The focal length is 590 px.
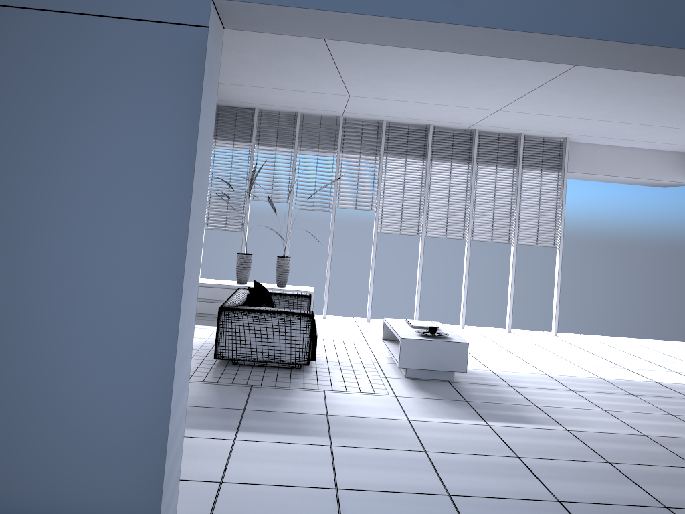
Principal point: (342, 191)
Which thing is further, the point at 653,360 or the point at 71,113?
the point at 653,360

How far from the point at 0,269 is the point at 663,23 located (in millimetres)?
3234

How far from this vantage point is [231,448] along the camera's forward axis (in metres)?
3.54

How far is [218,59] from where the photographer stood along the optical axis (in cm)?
259

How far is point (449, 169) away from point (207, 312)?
417 cm

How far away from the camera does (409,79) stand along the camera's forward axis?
21.4 ft

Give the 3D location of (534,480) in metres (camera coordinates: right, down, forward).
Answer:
(1.11, 1.68, 3.43)

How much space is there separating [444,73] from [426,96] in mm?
1087

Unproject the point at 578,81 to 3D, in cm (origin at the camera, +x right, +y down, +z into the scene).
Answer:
(241, -112, 601)

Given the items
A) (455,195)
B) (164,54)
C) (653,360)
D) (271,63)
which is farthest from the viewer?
(455,195)

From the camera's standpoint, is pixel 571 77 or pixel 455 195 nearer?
pixel 571 77

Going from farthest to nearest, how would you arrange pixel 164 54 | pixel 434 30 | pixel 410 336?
pixel 410 336, pixel 164 54, pixel 434 30

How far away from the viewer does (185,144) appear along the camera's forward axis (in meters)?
2.63

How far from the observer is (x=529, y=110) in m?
7.50

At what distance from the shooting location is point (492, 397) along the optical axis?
204 inches

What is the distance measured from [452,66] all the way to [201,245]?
13.1ft

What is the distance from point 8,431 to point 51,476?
266 mm

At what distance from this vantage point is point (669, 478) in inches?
143

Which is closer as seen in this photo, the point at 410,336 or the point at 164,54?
the point at 164,54

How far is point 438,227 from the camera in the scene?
9.09 m

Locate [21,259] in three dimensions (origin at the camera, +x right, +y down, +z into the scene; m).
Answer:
(-1.39, 0.29, 2.56)

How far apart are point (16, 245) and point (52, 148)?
447 mm

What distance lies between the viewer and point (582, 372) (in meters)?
6.52
